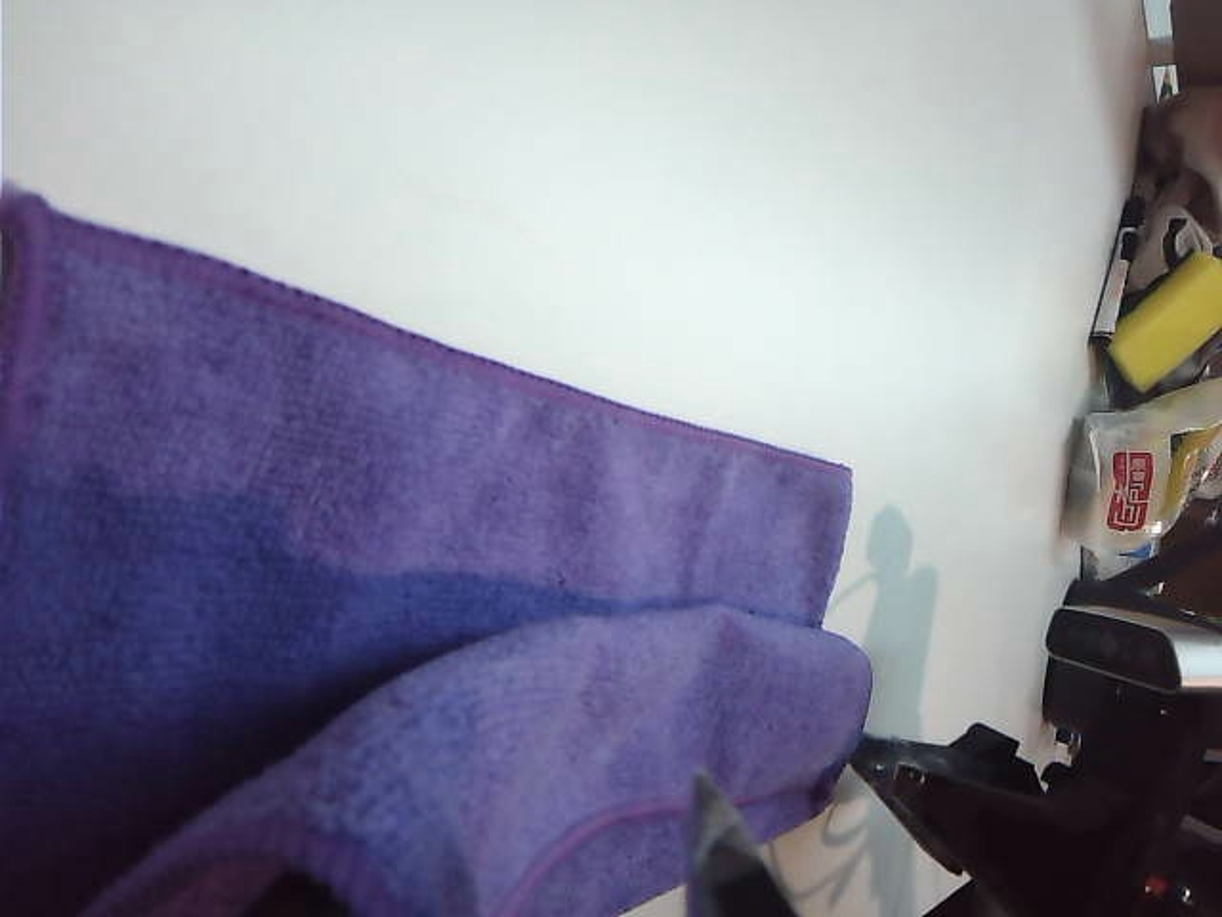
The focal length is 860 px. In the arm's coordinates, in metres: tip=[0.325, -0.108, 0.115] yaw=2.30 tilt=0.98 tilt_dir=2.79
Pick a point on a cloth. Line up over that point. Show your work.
Cloth: at (273, 497)
Going straight down, the gripper lands at: (171, 648)
Gap right in the picture ~ 0.016 m
Gap up in the picture ~ 0.024 m
Picture right, in the arm's axes = (cos(yaw), sin(yaw)) = (cos(2.30), sin(2.30)) = (-0.666, 0.746)
Picture up, in the arm's axes = (-sin(yaw), cos(yaw)) = (-0.746, -0.666)
Move = gap right * picture right + gap up * picture up = 0.016 * (-0.666, 0.746) + 0.024 * (-0.746, -0.666) = (-0.029, -0.004) m
Target = tip + move = (0.325, -0.108) + (-0.029, -0.004) = (0.296, -0.112) m
Distance to move = sqrt((-0.029)**2 + (-0.004)**2) = 0.029 m
Lined up before moving (within 0.02 m)? 0.029 >= 0.02, so no
